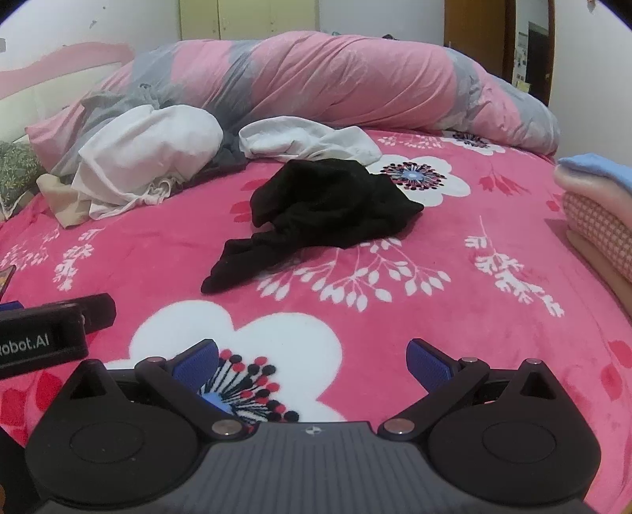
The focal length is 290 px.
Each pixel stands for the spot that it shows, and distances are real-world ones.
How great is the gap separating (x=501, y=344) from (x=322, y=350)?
0.164m

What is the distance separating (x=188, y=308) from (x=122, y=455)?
25.4 cm

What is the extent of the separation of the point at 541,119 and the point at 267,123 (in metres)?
0.919

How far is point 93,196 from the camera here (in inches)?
17.16

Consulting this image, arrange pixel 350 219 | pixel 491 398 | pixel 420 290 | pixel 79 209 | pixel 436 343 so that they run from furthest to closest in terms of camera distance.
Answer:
pixel 79 209
pixel 350 219
pixel 420 290
pixel 436 343
pixel 491 398

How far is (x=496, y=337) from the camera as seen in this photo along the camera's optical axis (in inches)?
9.15

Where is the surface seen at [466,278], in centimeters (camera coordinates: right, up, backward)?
(17.0, -0.8, -29.8)

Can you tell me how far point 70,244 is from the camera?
387mm

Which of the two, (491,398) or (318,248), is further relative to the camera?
(318,248)

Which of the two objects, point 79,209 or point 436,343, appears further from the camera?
point 79,209

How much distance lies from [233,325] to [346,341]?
4.07 inches

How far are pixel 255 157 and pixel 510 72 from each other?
8.855 ft

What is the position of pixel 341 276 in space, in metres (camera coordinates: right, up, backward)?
(0.029, -0.005, -0.311)

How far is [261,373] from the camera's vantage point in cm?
22.2

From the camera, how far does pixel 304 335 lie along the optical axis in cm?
25.2

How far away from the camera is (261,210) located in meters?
0.361

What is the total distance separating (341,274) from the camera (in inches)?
12.30

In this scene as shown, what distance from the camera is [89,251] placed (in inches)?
14.36

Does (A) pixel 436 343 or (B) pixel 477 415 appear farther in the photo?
(A) pixel 436 343

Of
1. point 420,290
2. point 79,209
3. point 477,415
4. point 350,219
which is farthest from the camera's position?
point 79,209

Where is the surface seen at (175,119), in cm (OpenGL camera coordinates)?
(-27.3, 30.1, -48.1)

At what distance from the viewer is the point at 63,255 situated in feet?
1.186

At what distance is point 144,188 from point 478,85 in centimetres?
95.3
